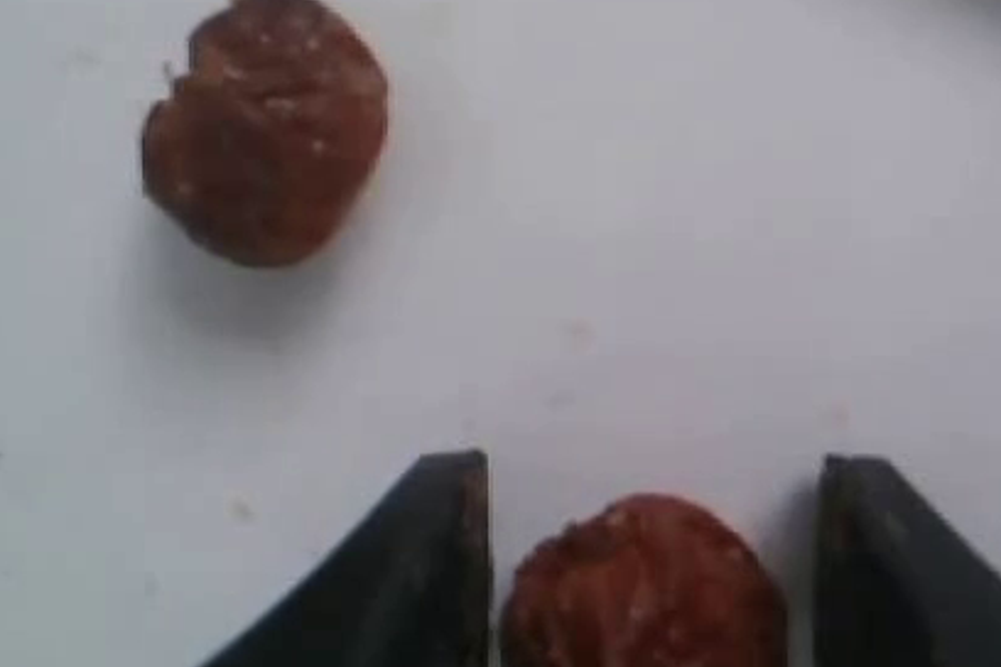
The real-world width of the wrinkled reddish-brown date at pixel (266, 141) is close to 2 centimeters.
A straight line from the white tray at pixel (877, 99) to the wrinkled reddish-brown date at pixel (266, 141) would be 6 centimeters long.
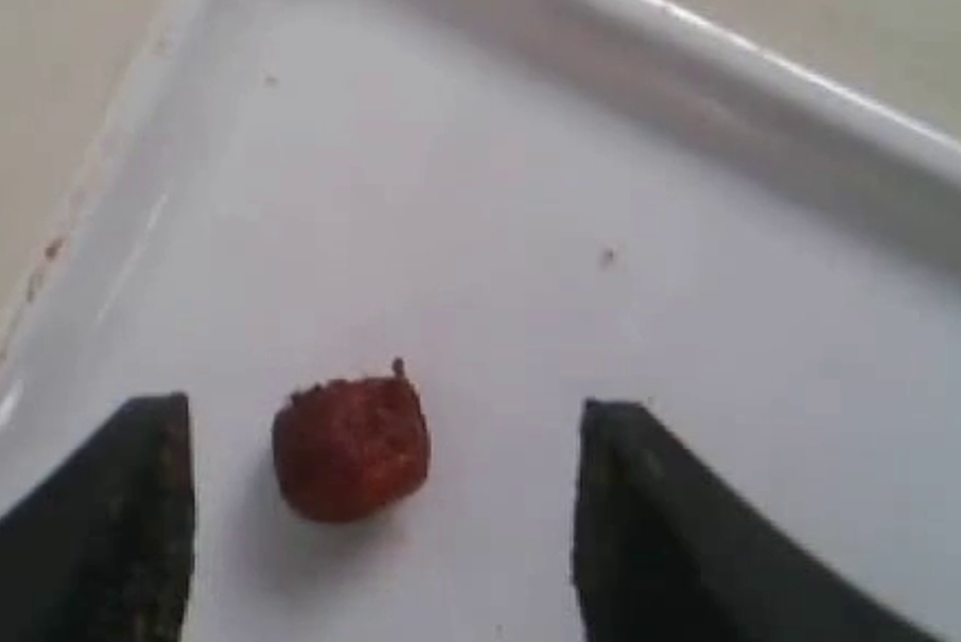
A straight line from the wrinkled reddish-brown date at pixel (349, 437) to the white tray at pixel (408, 134) would be 5 centimeters long.
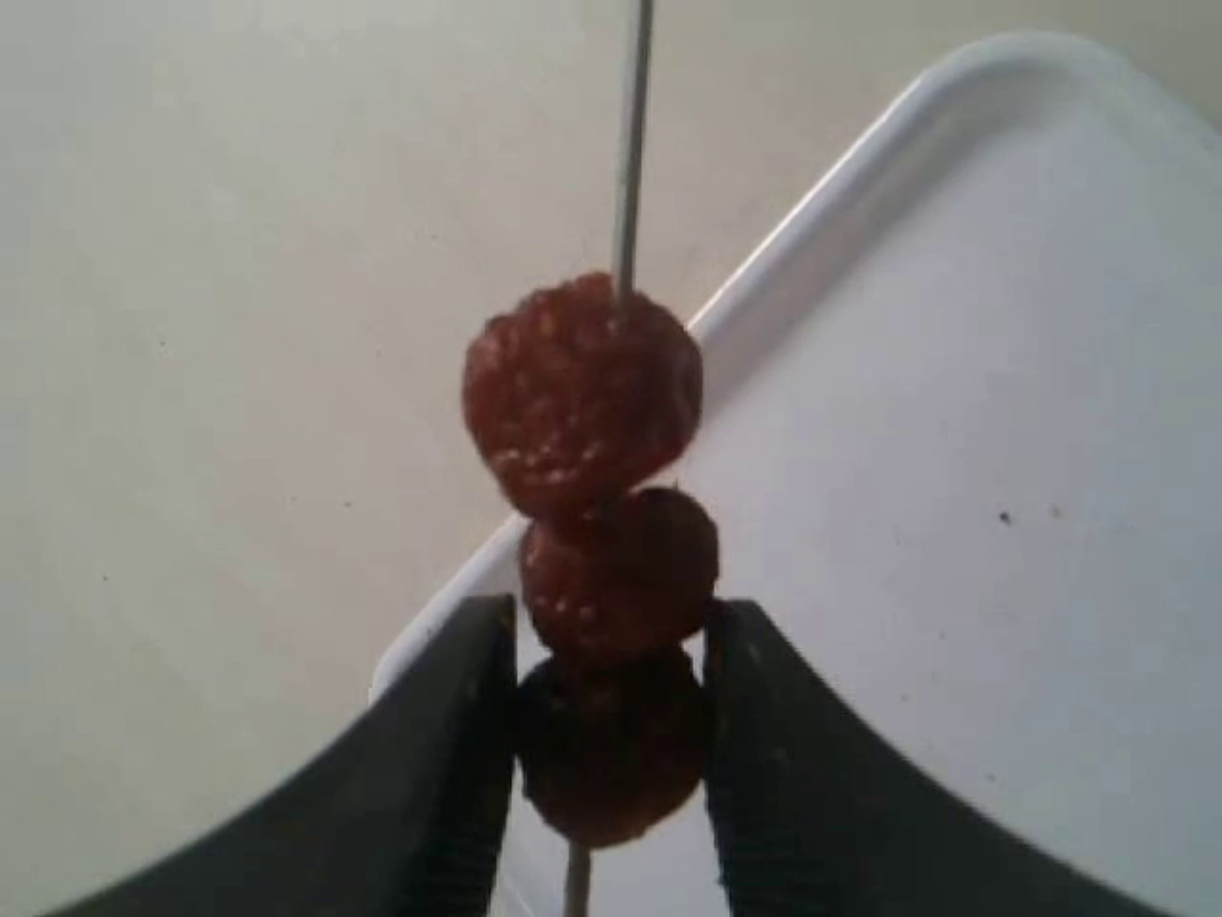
A straight line from the wrinkled reddish-brown date at pixel (583, 386) to the white tray at pixel (969, 342) would be 14 centimeters long.
